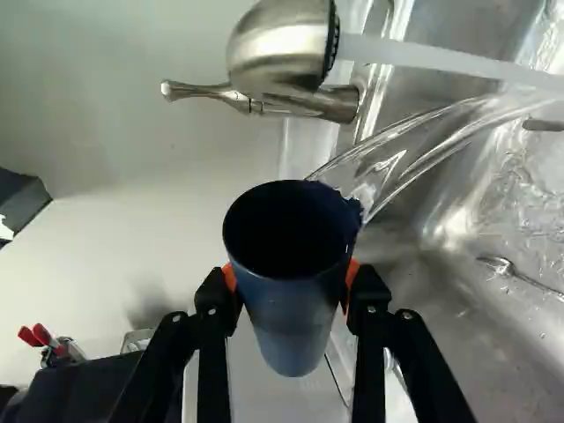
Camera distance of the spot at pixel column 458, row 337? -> 12.2 inches
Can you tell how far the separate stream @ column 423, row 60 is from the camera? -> 4.7 inches
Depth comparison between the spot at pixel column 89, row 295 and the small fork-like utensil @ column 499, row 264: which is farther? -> the spot at pixel column 89, row 295
